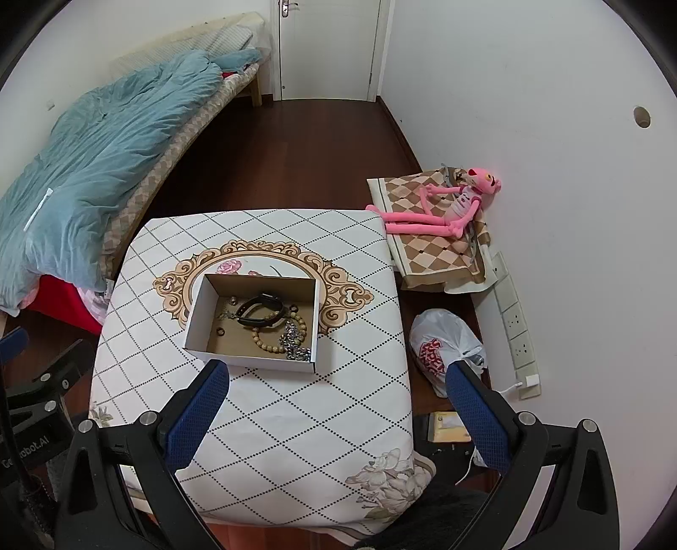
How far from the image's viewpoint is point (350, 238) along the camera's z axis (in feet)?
1.619

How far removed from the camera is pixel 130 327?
367 millimetres

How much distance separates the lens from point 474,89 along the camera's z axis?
63.2cm

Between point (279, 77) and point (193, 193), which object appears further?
point (279, 77)

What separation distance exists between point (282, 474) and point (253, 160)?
1.515 metres

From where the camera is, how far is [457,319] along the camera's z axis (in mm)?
762

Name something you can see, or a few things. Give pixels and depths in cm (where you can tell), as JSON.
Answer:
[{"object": "white plastic bag", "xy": [440, 347], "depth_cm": 66.8}, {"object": "silver chain", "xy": [296, 345]}, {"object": "white diamond-pattern cloth", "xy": [296, 406], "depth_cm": 33.7}, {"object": "wooden bead bracelet", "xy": [271, 339]}, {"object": "black wristband", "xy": [259, 311], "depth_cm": 40.4}, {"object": "small dark ring", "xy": [219, 331]}]

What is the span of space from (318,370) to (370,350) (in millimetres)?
83

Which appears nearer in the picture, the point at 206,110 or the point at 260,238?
the point at 260,238

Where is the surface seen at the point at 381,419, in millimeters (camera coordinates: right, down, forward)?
(63, 187, 333)

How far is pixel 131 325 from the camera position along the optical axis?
36.9 centimetres

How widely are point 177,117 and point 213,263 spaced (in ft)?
2.342

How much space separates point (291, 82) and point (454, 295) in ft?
7.139

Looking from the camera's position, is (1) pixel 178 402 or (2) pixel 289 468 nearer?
(1) pixel 178 402

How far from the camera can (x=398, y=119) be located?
59.65 inches

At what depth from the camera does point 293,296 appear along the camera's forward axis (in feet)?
1.308

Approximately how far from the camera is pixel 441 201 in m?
0.876

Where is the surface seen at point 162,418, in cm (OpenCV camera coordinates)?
(-5.8, 4.3, 6.4)
